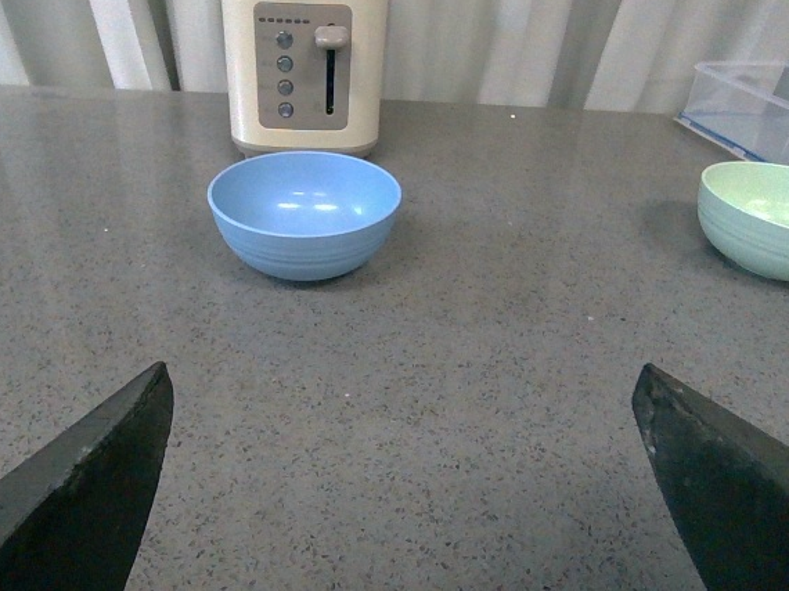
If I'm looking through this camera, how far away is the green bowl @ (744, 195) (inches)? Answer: It's about 18.8 inches away.
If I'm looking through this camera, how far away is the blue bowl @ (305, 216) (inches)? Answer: It's about 17.9 inches away.
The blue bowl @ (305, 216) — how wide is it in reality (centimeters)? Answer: Close to 11.8 centimeters.
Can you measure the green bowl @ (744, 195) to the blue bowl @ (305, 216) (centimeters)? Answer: Just about 38.2 centimeters.
